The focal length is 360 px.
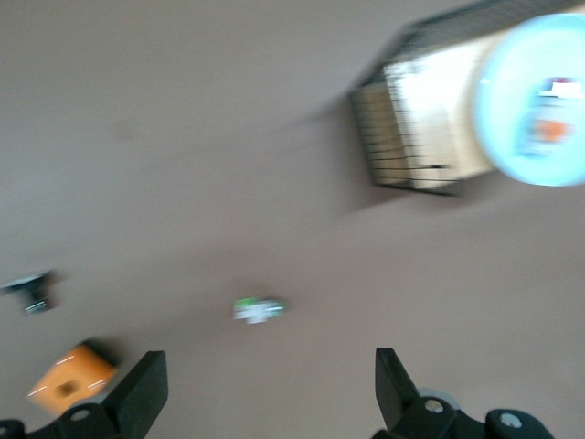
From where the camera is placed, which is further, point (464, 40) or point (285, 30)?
point (285, 30)

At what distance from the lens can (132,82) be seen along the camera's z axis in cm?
52.2

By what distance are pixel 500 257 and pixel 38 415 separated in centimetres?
83.6

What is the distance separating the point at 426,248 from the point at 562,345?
0.326 meters

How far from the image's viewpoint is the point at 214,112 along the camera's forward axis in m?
0.537

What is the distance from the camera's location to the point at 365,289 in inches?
23.65

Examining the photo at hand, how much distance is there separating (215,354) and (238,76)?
45.3cm

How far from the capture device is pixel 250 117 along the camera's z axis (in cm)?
54.2

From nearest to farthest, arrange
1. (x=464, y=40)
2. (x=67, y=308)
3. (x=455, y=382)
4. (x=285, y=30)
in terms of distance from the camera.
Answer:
(x=464, y=40)
(x=285, y=30)
(x=67, y=308)
(x=455, y=382)

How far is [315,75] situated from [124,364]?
0.567m

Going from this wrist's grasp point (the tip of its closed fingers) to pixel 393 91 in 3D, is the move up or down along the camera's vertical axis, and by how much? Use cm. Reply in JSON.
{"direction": "up", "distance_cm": 22.4}

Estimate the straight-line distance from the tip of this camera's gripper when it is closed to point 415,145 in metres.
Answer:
0.320

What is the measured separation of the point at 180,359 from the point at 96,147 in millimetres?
369

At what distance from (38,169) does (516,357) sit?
34.03 inches

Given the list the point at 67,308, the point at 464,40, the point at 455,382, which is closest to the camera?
the point at 464,40

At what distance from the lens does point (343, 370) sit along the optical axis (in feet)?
2.048

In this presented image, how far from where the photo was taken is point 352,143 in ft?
1.833

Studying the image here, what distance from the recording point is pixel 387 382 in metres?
0.130

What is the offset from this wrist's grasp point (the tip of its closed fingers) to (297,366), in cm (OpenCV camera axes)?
(1.4, 18.7, 45.3)

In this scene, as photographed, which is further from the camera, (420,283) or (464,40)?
(420,283)

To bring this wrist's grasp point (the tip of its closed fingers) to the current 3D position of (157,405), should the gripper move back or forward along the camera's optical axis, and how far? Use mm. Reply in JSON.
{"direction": "back", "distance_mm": 25}

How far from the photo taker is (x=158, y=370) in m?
0.142

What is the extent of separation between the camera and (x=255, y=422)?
2.070 ft

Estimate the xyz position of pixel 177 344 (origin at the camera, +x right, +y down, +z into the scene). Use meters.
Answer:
(-0.199, 0.204, 0.596)

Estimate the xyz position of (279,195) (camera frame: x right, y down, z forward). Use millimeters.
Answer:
(-26, -45, 565)

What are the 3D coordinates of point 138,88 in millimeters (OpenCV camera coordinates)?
(-233, -201, 524)
